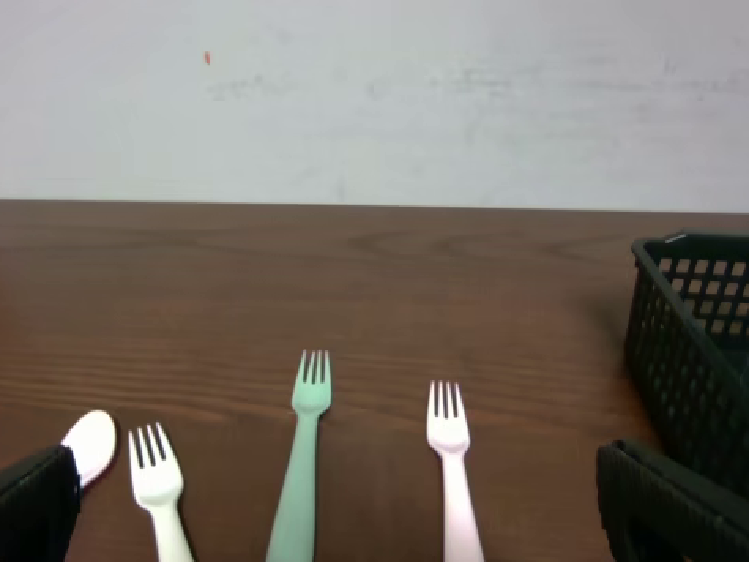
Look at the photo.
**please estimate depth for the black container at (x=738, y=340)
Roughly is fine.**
I'd estimate 15 inches.

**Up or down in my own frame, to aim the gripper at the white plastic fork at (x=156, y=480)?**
To aim directly at the white plastic fork at (x=156, y=480), the end effector must shift, in its own frame, down.

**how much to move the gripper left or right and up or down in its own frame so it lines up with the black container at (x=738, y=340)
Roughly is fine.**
The sideways and vertical offset from the gripper's axis to the black container at (x=738, y=340) is 11 inches to the right and 5 inches down.

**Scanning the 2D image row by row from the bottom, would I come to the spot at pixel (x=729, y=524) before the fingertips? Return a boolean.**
True.

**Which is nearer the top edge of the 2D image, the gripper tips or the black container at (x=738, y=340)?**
The black container at (x=738, y=340) is closer to the top edge than the gripper tips.

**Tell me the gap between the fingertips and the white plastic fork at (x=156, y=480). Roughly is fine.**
About 9 inches from the white plastic fork at (x=156, y=480).

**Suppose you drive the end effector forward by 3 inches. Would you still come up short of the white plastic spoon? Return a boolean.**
true

